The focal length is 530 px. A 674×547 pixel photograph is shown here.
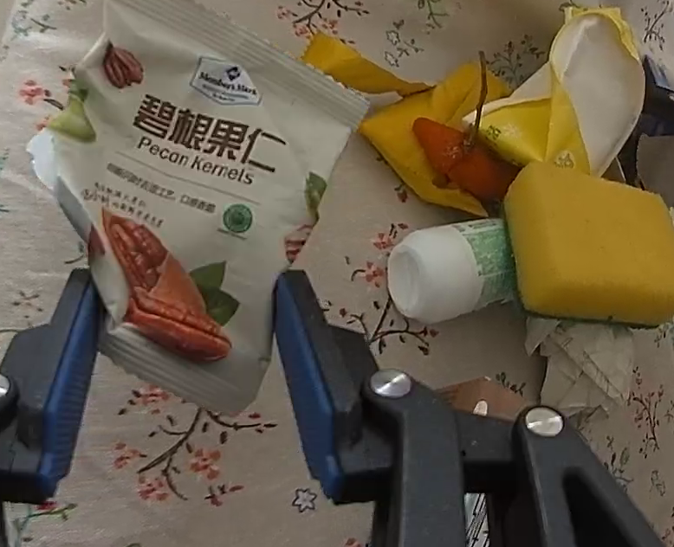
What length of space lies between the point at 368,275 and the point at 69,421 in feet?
0.53

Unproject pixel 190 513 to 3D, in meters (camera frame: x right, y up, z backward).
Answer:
(-0.043, -0.084, -0.165)

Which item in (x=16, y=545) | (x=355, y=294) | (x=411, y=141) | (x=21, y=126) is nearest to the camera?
(x=16, y=545)

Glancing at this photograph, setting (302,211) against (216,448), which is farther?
(216,448)

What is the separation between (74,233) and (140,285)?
0.08 metres

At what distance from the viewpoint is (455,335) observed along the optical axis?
0.24 m

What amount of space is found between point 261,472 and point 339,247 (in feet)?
0.31

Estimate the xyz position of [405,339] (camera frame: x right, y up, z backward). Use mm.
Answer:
(29, -28, -225)

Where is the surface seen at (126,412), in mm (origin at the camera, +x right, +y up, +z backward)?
(-66, -49, -164)

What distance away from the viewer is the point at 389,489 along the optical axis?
71mm

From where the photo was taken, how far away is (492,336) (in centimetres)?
24.9

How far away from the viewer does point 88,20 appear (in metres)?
0.19

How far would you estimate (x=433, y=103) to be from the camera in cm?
24.9

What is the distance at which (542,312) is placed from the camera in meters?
0.20

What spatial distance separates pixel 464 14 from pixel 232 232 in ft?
0.80

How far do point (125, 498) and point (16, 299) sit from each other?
0.252ft

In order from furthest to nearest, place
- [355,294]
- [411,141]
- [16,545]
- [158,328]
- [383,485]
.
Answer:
[411,141] → [355,294] → [16,545] → [158,328] → [383,485]

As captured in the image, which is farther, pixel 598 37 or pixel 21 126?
pixel 598 37

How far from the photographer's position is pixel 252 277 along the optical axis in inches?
4.58

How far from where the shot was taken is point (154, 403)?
6.70 inches

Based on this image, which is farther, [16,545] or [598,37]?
[598,37]

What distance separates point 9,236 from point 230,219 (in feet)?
0.32

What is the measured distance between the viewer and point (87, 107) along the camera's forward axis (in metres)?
0.10
